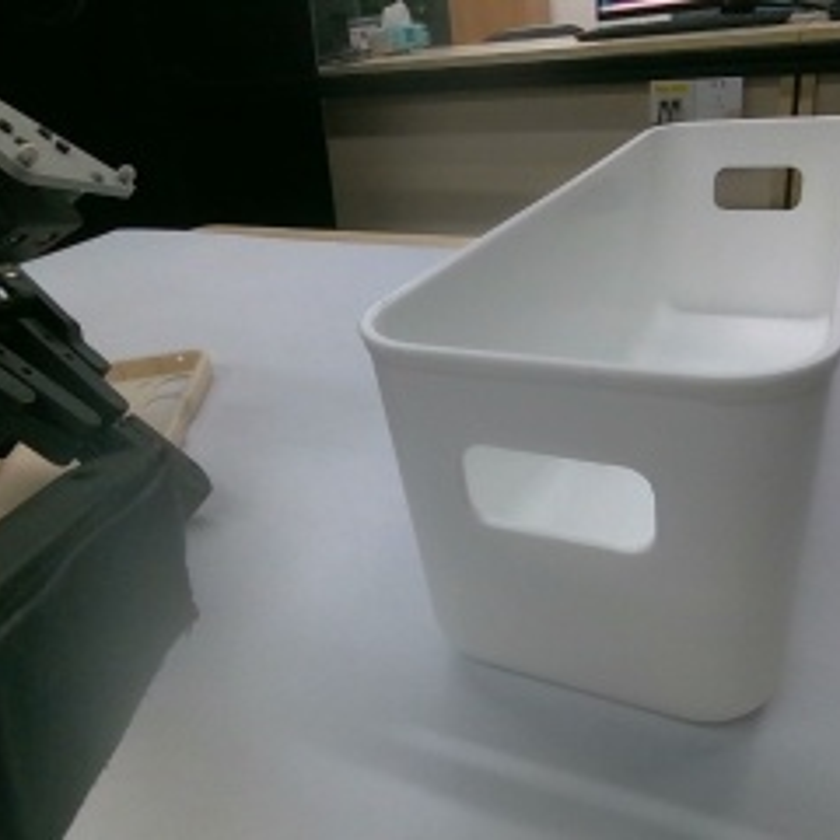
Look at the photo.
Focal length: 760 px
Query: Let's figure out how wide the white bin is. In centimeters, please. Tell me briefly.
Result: The width of the white bin is 8.8 cm.
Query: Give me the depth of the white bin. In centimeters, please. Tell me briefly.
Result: The distance between the lens and the white bin is 34.1 cm.
